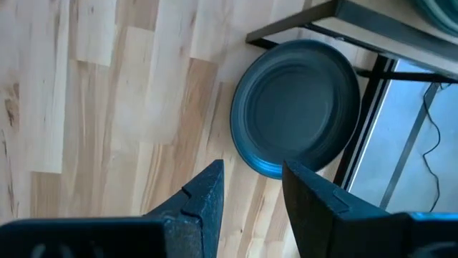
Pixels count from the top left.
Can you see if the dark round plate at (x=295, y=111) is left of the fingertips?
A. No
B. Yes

A.

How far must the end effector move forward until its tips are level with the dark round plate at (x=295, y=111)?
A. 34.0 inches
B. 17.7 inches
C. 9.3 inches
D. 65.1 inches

C.

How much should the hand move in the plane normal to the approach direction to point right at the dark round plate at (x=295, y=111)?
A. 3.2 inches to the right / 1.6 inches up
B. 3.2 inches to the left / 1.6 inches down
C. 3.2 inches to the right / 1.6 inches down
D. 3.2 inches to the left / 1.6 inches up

C.

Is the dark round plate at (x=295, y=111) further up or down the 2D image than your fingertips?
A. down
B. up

B.

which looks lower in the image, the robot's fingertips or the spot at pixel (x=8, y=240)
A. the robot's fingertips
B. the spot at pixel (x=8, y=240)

B.

